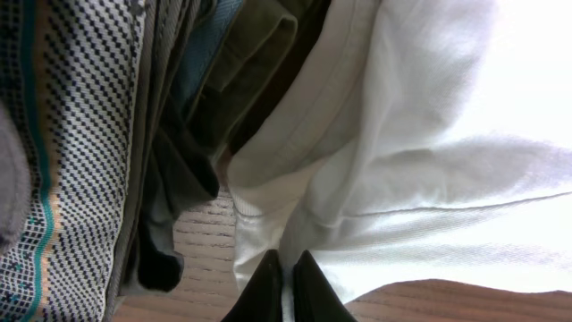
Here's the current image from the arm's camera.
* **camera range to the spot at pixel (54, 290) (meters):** 0.08
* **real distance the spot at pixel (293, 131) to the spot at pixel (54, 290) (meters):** 0.09
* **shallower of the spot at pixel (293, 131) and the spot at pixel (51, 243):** spot at pixel (51, 243)
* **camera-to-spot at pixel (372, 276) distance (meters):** 0.14
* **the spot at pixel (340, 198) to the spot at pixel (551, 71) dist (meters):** 0.10
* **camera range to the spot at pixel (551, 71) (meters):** 0.11
